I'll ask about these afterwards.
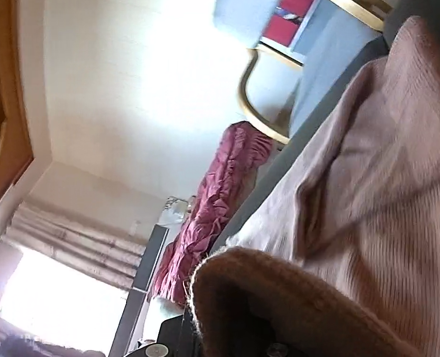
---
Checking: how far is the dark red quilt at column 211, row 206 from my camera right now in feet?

5.5 feet

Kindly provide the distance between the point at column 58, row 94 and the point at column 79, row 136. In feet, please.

2.3 feet

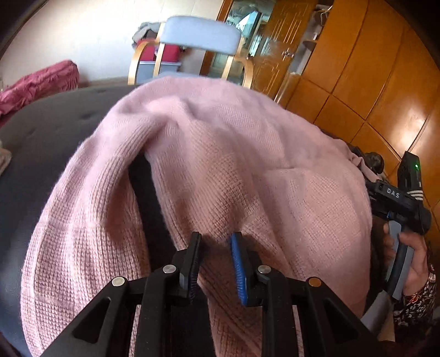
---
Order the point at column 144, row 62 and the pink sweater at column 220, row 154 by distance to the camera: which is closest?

the pink sweater at column 220, row 154

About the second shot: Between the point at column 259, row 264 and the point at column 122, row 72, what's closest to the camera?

the point at column 259, row 264

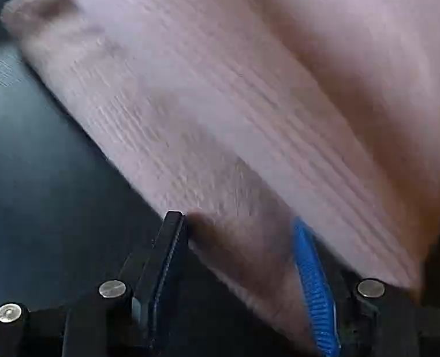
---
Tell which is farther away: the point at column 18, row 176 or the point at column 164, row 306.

the point at column 18, row 176

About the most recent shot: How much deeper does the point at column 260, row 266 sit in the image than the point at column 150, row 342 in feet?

0.2 feet

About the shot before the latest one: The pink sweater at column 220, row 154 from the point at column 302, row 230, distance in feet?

0.4 feet

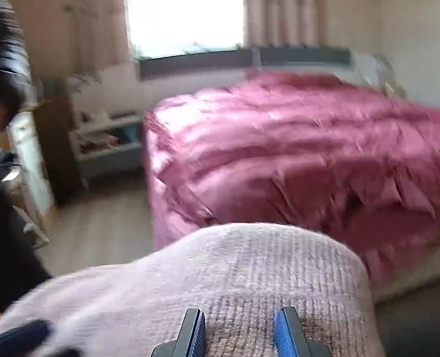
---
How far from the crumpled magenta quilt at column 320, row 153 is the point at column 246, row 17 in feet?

7.3 feet

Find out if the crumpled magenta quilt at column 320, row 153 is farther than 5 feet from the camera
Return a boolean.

false

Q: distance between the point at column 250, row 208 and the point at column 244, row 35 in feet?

7.7 feet

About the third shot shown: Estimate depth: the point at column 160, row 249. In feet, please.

0.3 feet

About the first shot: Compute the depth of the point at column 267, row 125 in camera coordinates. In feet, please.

3.1 feet

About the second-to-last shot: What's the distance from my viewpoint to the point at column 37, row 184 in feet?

0.5 feet

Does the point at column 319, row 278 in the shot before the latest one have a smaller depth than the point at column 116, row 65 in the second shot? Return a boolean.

true

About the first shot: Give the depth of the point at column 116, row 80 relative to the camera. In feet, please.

9.7 feet

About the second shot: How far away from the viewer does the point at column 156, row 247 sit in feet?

0.4 feet

